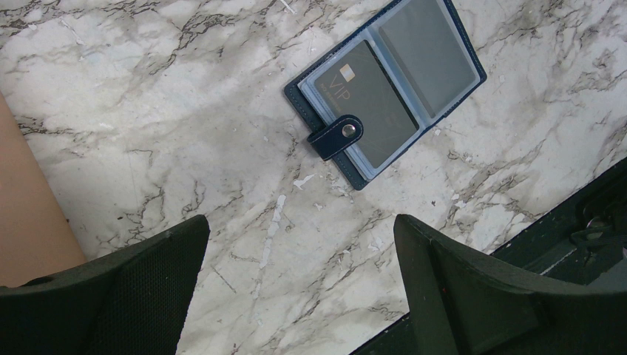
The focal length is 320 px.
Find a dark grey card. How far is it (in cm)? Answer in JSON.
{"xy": [356, 88], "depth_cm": 24.3}
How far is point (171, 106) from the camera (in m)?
0.217
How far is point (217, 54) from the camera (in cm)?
21.9
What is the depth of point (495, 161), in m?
0.314
